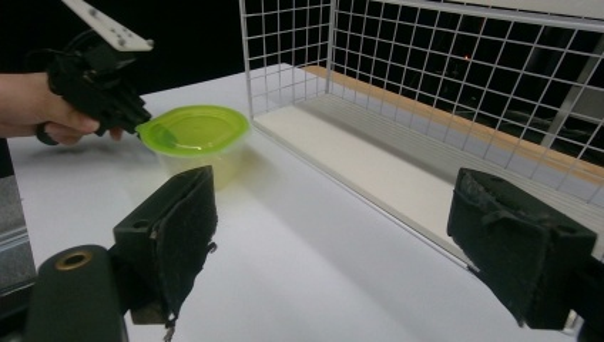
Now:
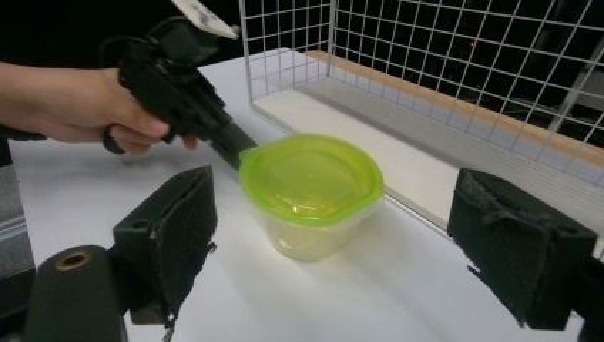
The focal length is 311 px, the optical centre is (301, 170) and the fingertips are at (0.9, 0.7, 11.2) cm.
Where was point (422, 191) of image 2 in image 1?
[419, 208]
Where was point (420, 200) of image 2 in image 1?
[418, 217]
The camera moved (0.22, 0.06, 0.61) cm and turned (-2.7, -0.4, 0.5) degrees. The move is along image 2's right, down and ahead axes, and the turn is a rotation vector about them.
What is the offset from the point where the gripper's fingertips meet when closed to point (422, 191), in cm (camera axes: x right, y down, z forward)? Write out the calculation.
Same point in image 1: (419, 208)
Lens distortion: small
With the camera's turn undone = (419, 208) rotated by (2.7, 0.4, -0.5) degrees = (421, 192)
Disparity in x = 421 - 422 = -1 px, too small to triangulate
Depth by eye: about 29.0 cm
Right of the camera = (x - centre x) * depth / focal length = (422 - 301) * 29.0 / 311 = 11.3 cm
Down from the camera = (y - centre y) * depth / focal length = (191 - 170) * 29.0 / 311 = 2.0 cm
From the fingertips = (right, down, depth) - fingertips = (11.3, 2.0, 29.0) - (0.9, 0.7, 11.2) = (10.4, 1.3, 17.8) cm
Would the fingertips close on that exact spot? no
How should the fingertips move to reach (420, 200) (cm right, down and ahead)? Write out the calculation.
Same point in image 1: (418, 217)
Lens distortion: small
With the camera's turn undone = (418, 217) rotated by (2.7, 0.4, -0.5) degrees = (420, 201)
Disparity in y = 201 - 200 = 1 px, too small to triangulate
Depth by eye: about 28.0 cm
Right of the camera = (x - centre x) * depth / focal length = (420 - 301) * 28.0 / 311 = 10.7 cm
Down from the camera = (y - centre y) * depth / focal length = (200 - 170) * 28.0 / 311 = 2.7 cm
From the fingertips = (right, down, depth) - fingertips = (10.7, 2.7, 28.0) - (0.9, 0.7, 11.2) = (9.8, 2.0, 16.8) cm
Would the fingertips close on that exact spot? no
